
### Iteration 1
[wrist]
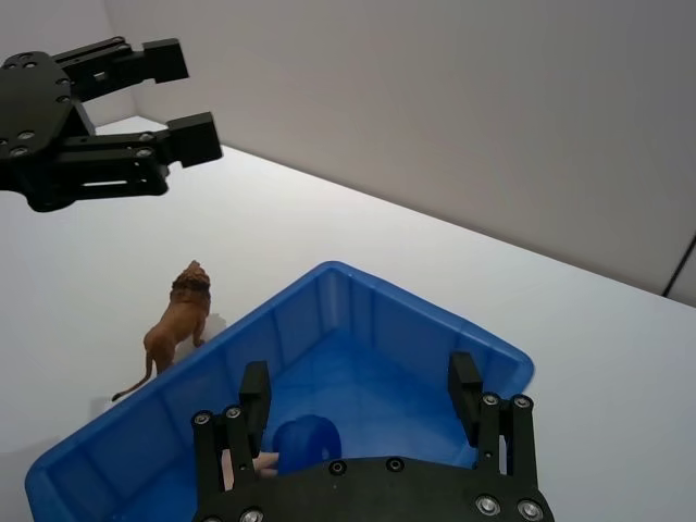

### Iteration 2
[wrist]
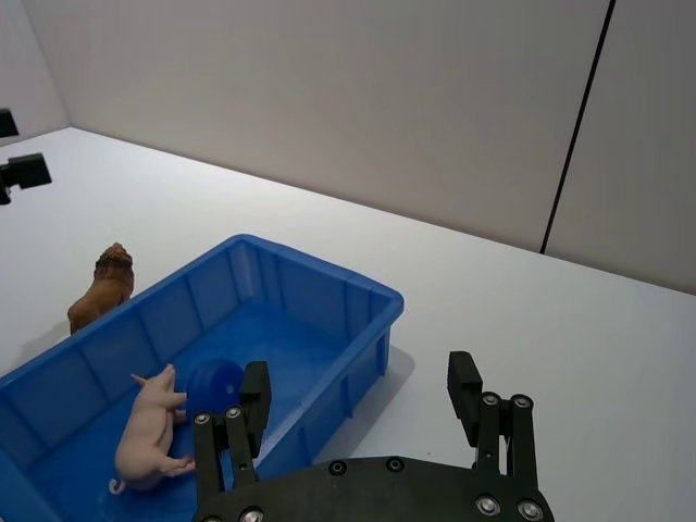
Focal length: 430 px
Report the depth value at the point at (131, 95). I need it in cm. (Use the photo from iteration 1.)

About 86.4 centimetres from the camera.

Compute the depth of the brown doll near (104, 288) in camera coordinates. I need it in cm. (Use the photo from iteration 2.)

It's 37.7 centimetres away.

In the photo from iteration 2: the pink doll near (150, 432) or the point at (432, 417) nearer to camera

The pink doll near (150, 432) is closer.

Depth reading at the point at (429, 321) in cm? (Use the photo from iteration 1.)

Somewhere near 30.5 centimetres.

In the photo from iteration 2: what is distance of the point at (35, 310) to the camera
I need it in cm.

I'd say 43.9 centimetres.

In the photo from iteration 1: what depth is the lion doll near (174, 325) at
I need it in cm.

That's 33.8 centimetres.

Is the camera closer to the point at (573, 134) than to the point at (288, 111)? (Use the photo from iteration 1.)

yes

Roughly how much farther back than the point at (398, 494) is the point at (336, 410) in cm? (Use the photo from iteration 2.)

19.1 centimetres behind.

